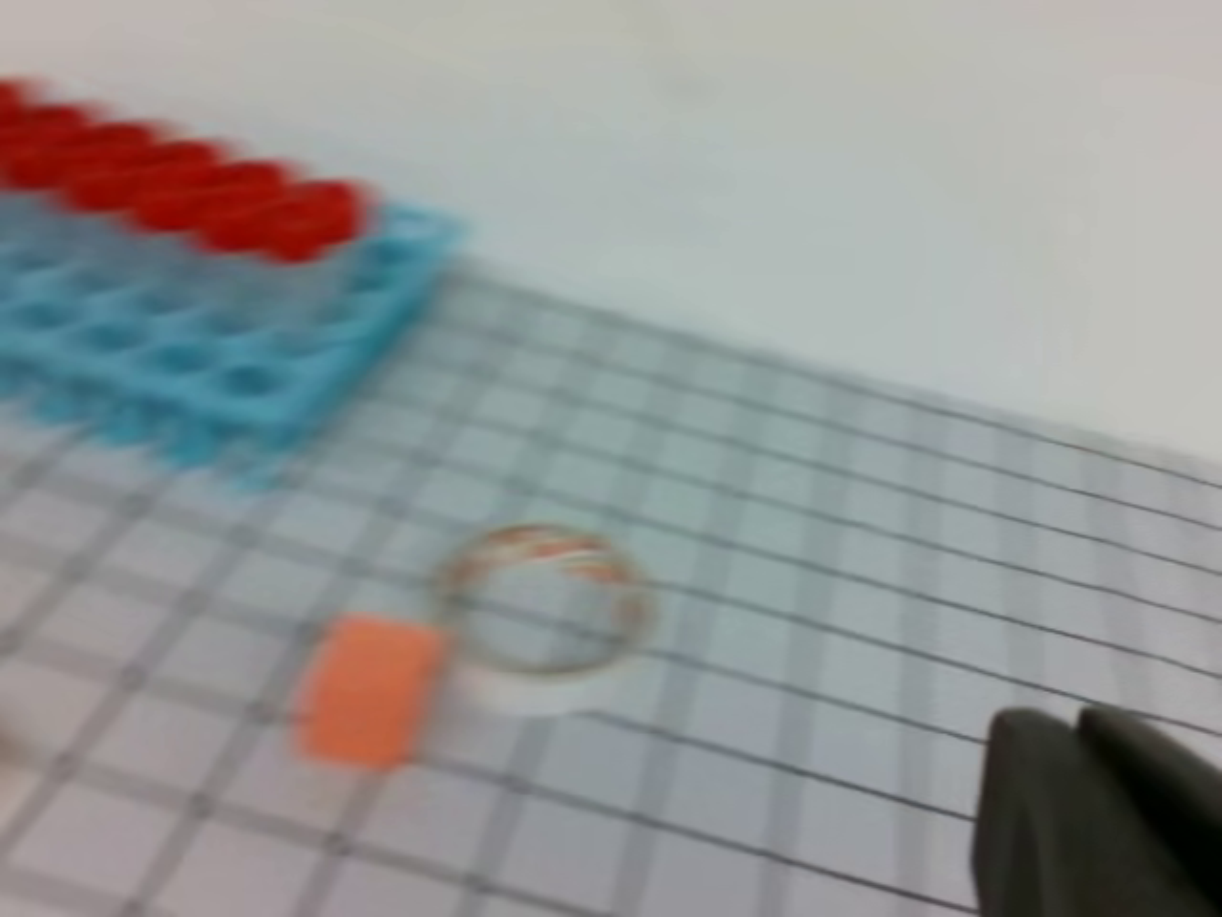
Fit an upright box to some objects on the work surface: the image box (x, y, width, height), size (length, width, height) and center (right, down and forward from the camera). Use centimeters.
1. orange block: [298, 615, 149, 155]; [4.2, 3.6, 3.8]; [-8.3, 8.4, 40.2] cm

